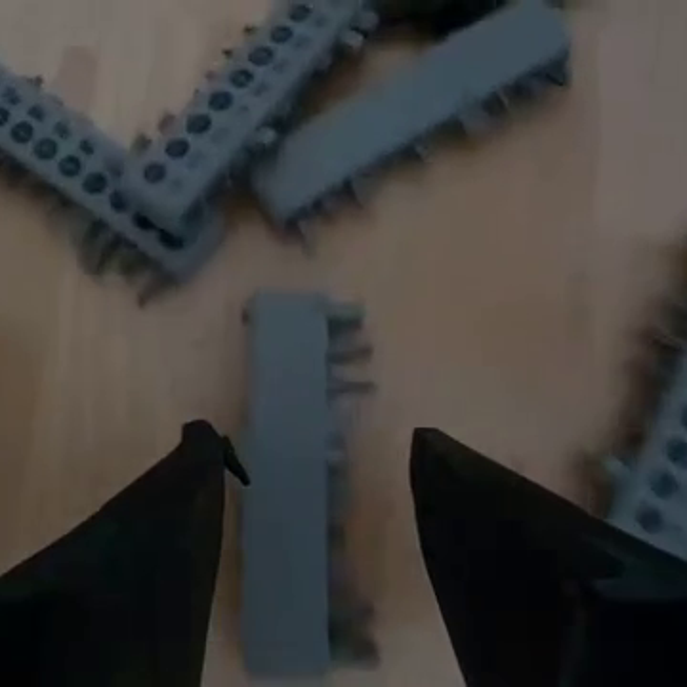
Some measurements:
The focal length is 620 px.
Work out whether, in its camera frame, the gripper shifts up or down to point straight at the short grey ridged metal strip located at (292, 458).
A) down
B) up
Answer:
A
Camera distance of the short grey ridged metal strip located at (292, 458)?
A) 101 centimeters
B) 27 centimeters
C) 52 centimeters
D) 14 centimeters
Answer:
D
